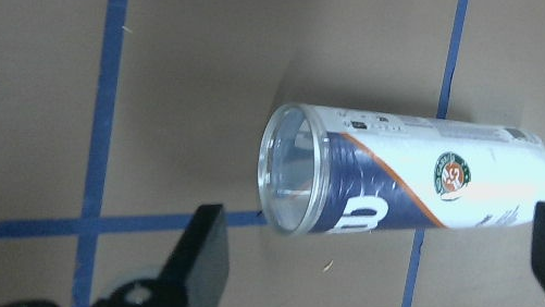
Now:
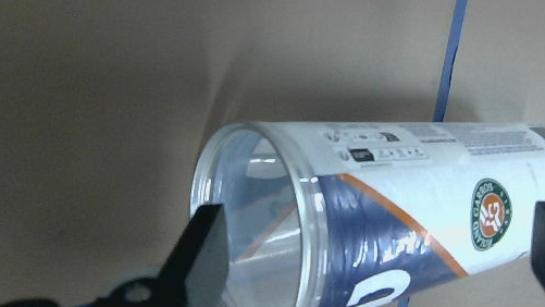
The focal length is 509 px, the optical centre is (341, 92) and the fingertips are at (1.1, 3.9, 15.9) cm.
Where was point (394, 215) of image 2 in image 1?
[376, 163]
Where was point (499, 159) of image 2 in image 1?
[465, 142]
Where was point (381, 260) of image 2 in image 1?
[366, 189]
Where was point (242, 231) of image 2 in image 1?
[290, 177]
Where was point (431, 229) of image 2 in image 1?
[404, 177]
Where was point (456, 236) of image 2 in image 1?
[423, 186]
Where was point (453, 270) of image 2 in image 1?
[422, 211]
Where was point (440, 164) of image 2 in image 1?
[414, 138]
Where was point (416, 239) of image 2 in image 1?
[392, 181]
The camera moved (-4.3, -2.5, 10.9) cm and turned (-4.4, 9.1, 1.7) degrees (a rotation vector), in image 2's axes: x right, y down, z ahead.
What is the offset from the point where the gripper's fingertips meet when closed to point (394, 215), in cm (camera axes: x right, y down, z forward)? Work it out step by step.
In image 1: (376, 163)
Lens distortion: small
With the camera's turn undone = (376, 163) rotated by (4.4, -9.1, -1.7) degrees = (296, 124)
Shift in x = 296 - 394 = -98 px
Pixels from centre = 296 - 341 = -45 px
Depth = (focal length * move right - pixels from centre * move ahead) / shift = (509 * (-4.3) - (-45) * 10.9) / (-98) = (-2188.7 - (-490.5)) / (-98) = -1698.2 / (-98) = 17.3 cm
Right of the camera = (x - centre x) * depth / focal length = (394 - 341) * 17.3 / 509 = 1.8 cm
Down from the camera = (y - centre y) * depth / focal length = (215 - 92) * 17.3 / 509 = 4.2 cm
Offset = (right, down, depth) - fingertips = (1.8, 4.2, 17.3) - (1.1, 3.9, 15.9) = (0.7, 0.3, 1.4) cm
Between the fingers? maybe
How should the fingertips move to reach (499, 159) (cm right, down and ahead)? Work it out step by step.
In image 1: (465, 142)
Lens distortion: small
With the camera's turn undone = (465, 142) rotated by (4.4, -9.1, -1.7) degrees = (382, 100)
Shift in x = 382 - 499 = -117 px
Pixels from centre = 382 - 341 = 41 px
Depth = (focal length * move right - pixels from centre * move ahead) / shift = (509 * (-4.3) - 41 * 10.9) / (-117) = (-2188.7 - 446.9) / (-117) = -2635.6 / (-117) = 22.5 cm
Right of the camera = (x - centre x) * depth / focal length = (499 - 341) * 22.5 / 509 = 7.0 cm
Down from the camera = (y - centre y) * depth / focal length = (159 - 92) * 22.5 / 509 = 3.0 cm
Offset = (right, down, depth) - fingertips = (7.0, 3.0, 22.5) - (1.1, 3.9, 15.9) = (5.9, -0.9, 6.6) cm
Between the fingers? no
